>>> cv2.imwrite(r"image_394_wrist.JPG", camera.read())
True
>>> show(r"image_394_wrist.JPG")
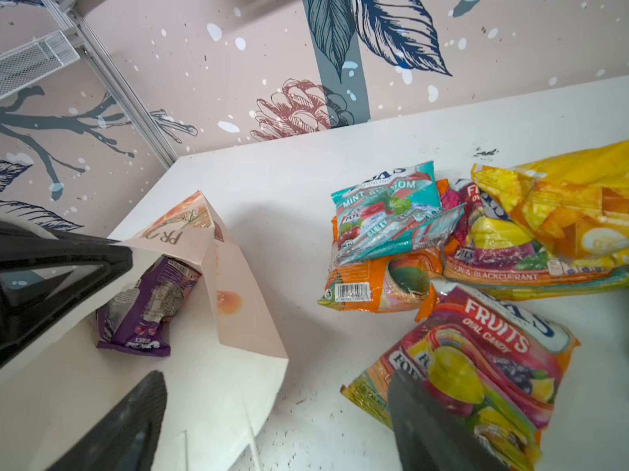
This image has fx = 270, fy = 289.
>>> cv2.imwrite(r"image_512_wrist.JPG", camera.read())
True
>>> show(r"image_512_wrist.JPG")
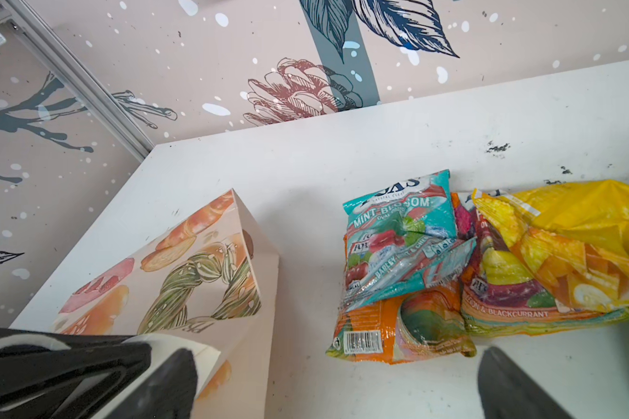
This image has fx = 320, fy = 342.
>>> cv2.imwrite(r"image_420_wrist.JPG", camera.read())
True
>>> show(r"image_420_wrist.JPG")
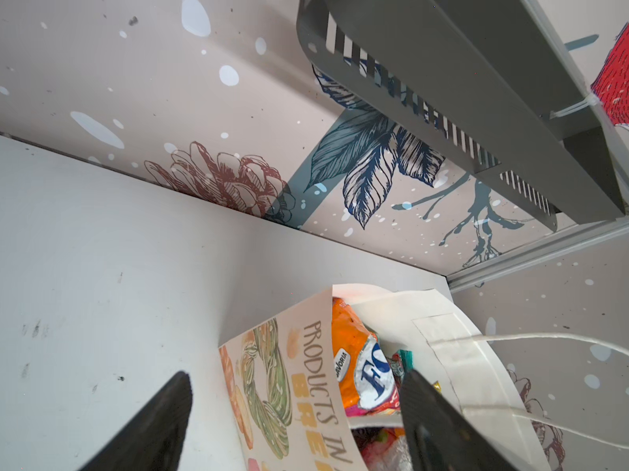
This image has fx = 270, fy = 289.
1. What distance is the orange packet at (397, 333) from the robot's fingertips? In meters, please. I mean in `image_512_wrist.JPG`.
Roughly 0.201m.
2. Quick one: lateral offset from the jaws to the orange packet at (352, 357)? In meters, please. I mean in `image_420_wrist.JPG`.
I'd say 0.042m to the right.
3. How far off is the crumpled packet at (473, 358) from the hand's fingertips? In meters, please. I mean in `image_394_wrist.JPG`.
About 0.171m.
